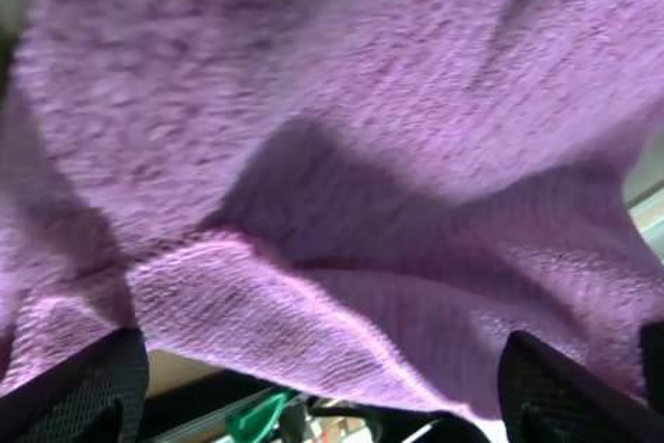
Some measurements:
### How far to go forward till I'm level with the purple cloth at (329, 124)? A rough figure will do.
Close to 0.03 metres.

### From the wrist cam's point of view, where is the purple cloth relative to the gripper's aim, horizontally and vertically? A rough figure will do.
0.00 metres right and 0.04 metres up.

